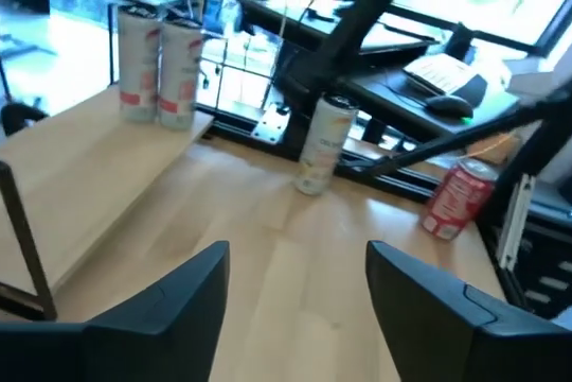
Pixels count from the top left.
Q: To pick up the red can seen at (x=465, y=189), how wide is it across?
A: around 6.2 centimetres
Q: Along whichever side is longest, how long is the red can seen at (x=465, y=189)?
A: around 12.6 centimetres
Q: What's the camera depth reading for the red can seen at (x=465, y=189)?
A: around 47.8 centimetres
